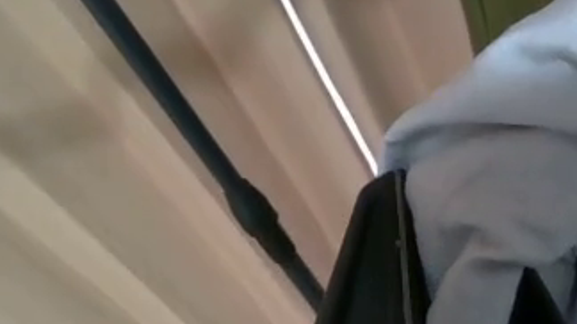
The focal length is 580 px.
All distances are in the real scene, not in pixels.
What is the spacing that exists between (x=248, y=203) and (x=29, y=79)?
0.320 meters

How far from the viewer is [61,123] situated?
2.403 ft

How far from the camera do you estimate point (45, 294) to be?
884 millimetres

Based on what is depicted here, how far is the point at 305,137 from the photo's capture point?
0.770m

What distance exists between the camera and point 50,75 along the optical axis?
694 mm

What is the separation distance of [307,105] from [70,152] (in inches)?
11.53

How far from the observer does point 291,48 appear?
695 millimetres

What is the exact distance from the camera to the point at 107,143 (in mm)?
750

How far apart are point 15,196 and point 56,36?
0.751ft

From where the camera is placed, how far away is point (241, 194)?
1.731 ft

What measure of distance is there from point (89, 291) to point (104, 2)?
1.911 ft

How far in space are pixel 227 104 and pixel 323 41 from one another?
5.52 inches

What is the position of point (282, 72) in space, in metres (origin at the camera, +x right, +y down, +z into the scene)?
(-0.003, -0.105, 0.712)

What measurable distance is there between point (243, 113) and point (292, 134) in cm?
7.0

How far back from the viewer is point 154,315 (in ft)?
3.087

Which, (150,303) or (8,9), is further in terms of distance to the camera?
(150,303)

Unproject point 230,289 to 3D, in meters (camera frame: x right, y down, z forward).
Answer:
(-0.088, 0.204, 0.934)

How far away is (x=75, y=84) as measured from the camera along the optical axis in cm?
70.1

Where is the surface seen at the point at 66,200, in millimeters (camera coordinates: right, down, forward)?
(-279, 52, 793)
